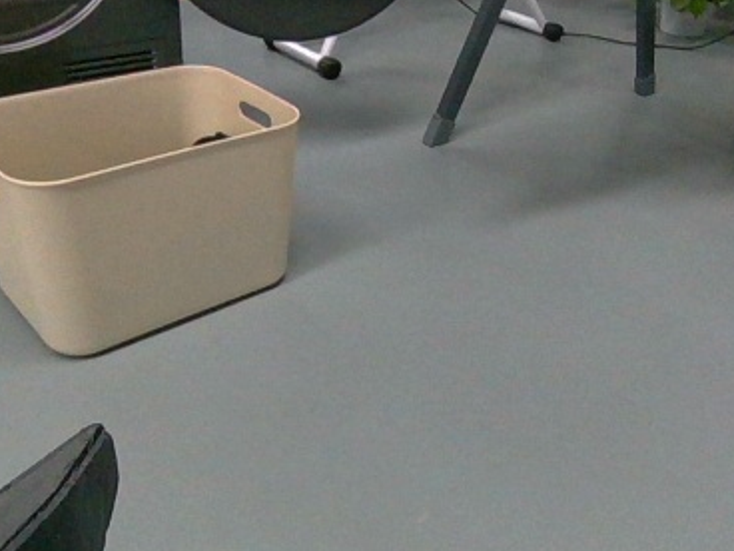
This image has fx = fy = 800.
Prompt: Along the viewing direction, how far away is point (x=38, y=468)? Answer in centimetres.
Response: 8.7 centimetres

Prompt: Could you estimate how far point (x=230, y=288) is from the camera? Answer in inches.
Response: 41.7 inches

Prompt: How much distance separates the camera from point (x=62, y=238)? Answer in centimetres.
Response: 87.6 centimetres

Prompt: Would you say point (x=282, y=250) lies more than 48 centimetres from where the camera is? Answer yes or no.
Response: yes

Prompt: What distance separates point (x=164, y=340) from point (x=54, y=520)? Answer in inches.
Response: 36.1 inches

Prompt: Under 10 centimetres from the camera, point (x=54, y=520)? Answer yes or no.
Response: yes

